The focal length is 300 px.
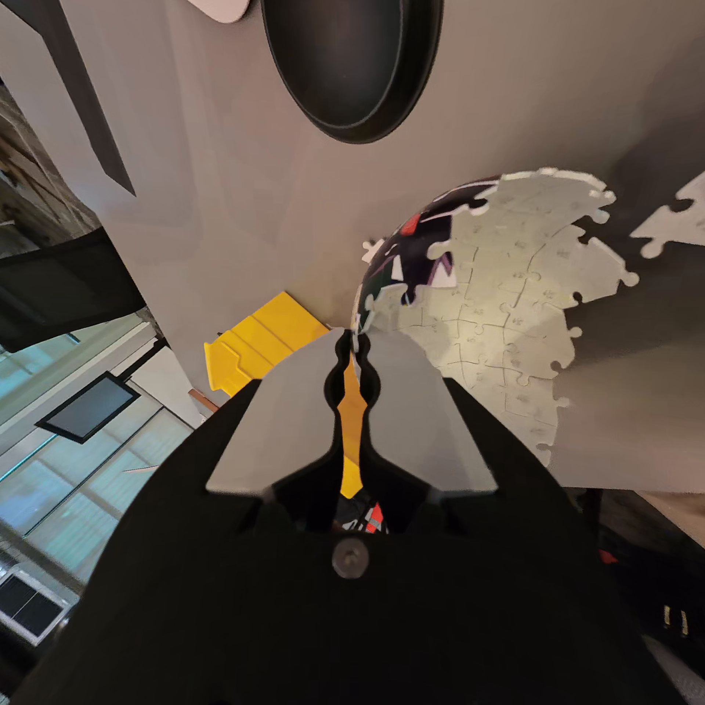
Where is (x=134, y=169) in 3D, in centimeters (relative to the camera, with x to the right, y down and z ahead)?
(-23.6, -19.7, 31.9)

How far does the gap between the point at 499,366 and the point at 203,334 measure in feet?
2.067

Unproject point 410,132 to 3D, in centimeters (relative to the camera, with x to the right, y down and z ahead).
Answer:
(2.9, -11.1, 14.9)

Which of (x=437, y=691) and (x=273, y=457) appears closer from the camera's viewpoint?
(x=437, y=691)

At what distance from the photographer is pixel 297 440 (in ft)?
0.242

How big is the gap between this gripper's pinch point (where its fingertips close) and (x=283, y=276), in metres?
0.192

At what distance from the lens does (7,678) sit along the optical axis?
2431 mm

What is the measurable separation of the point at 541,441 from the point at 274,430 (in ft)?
0.482

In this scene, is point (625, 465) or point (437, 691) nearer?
point (437, 691)

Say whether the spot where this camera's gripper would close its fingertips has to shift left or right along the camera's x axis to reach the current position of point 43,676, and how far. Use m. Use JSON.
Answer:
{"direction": "left", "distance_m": 0.043}

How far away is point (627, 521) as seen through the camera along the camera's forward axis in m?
1.439

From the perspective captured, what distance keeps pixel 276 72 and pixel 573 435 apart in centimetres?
32.3

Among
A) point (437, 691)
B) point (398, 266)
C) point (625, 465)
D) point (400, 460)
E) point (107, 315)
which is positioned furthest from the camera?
point (107, 315)

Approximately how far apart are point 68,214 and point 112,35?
381.6cm

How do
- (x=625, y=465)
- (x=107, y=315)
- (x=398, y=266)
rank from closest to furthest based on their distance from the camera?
(x=398, y=266), (x=625, y=465), (x=107, y=315)

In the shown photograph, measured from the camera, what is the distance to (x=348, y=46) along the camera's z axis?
5.02 inches

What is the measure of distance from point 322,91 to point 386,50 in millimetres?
38

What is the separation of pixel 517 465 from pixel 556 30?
5.73 inches

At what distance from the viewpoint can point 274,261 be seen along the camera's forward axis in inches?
11.68

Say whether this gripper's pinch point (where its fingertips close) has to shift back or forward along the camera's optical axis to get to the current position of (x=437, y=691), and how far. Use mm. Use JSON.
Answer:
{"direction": "back", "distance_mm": 106}

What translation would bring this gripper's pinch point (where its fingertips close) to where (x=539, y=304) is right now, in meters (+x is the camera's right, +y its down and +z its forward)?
(0.099, -0.015, 0.014)

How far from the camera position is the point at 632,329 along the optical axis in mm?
158

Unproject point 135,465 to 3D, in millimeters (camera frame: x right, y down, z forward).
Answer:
(-3113, 1623, 4239)

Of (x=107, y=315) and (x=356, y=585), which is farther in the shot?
(x=107, y=315)

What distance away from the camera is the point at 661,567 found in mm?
1221

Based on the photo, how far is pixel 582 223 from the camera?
5.20 inches

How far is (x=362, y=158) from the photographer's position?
172 millimetres
